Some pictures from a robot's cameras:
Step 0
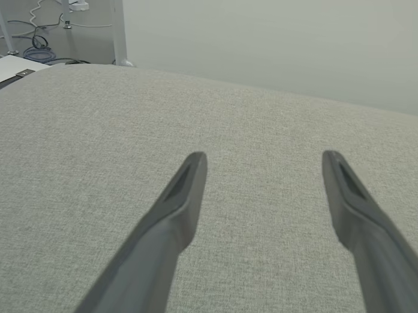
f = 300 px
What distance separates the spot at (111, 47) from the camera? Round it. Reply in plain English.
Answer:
About 143 cm from the camera.
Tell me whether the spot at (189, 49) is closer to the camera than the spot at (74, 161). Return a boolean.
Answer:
False
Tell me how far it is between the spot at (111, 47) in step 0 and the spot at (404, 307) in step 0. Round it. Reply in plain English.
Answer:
I'd say 156 cm.
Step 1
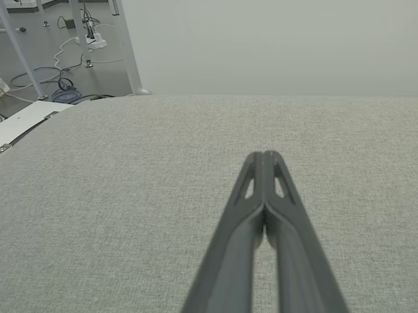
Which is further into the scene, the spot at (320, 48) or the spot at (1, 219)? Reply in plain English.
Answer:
The spot at (320, 48) is further away.
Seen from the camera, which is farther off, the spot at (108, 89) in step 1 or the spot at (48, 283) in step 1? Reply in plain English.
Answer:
The spot at (108, 89) in step 1 is further.
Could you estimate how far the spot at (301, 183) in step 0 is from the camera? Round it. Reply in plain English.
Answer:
The spot at (301, 183) in step 0 sits about 29 cm away.
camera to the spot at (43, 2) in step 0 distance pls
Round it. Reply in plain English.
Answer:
Roughly 185 cm.
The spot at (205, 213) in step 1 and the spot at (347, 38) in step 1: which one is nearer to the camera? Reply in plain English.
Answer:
The spot at (205, 213) in step 1 is closer to the camera.
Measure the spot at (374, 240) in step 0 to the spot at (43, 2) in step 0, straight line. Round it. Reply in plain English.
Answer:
Around 228 cm.
